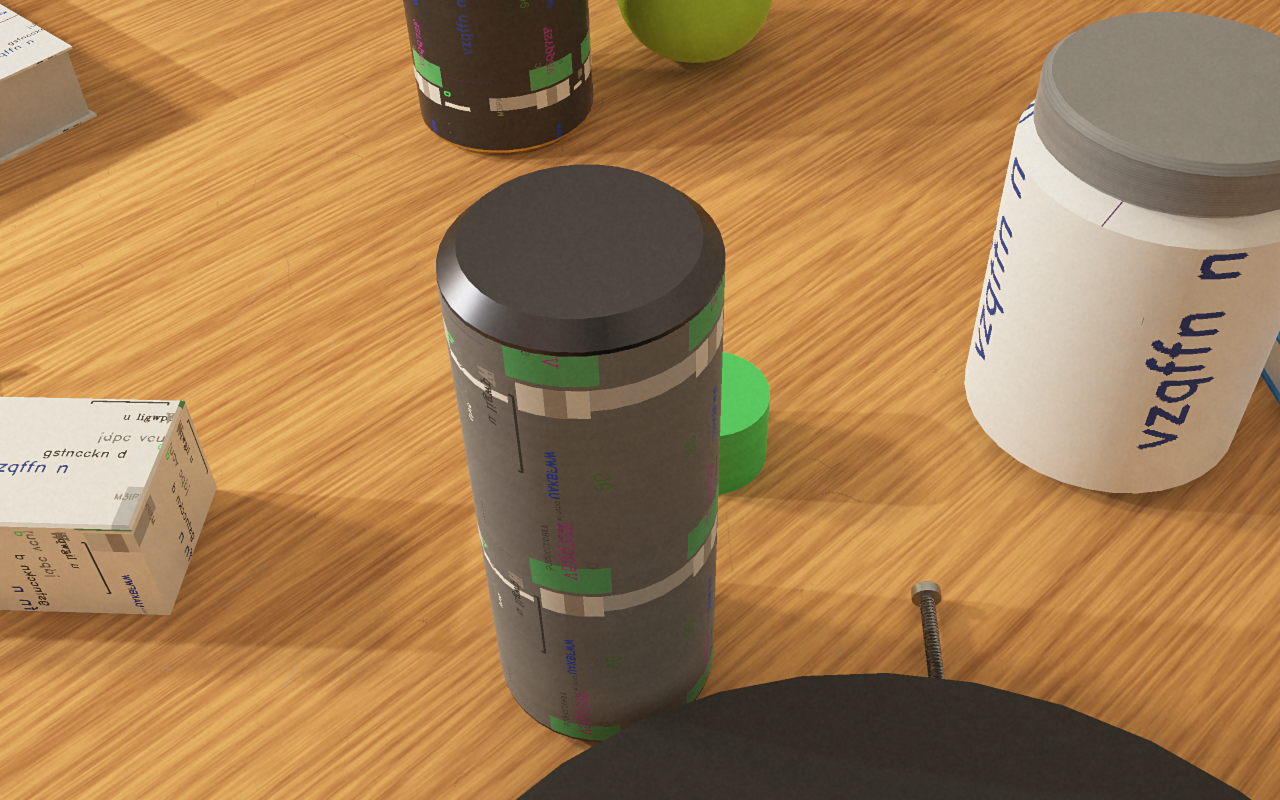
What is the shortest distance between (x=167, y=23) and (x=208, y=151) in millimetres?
104

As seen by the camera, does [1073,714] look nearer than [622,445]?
No

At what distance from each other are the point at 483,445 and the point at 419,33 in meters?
0.257

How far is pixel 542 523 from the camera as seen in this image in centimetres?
25.9

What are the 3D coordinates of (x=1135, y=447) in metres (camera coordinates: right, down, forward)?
(0.130, 0.013, 0.349)

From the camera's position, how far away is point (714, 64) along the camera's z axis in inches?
21.01

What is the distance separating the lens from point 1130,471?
1.168 feet

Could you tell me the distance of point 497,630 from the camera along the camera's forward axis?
0.309m

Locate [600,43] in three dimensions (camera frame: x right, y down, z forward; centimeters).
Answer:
(-1.6, -14.7, 54.7)

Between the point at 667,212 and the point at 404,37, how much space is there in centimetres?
34.6

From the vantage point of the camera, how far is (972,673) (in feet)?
1.082

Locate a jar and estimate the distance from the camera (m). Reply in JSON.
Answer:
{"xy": [1134, 254], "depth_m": 0.309}

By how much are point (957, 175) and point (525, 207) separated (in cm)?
27.1

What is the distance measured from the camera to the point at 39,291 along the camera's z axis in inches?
17.41

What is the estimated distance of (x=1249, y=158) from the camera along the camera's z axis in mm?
293

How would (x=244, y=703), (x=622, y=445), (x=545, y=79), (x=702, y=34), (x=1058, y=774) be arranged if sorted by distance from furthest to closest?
(x=702, y=34)
(x=545, y=79)
(x=244, y=703)
(x=1058, y=774)
(x=622, y=445)

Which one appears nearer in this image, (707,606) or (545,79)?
(707,606)

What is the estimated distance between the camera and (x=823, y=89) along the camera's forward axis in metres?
0.519
